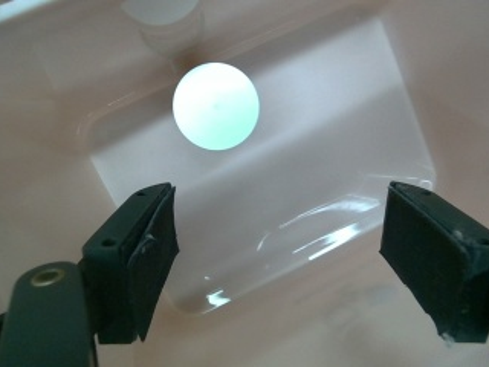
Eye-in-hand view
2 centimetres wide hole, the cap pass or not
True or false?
false
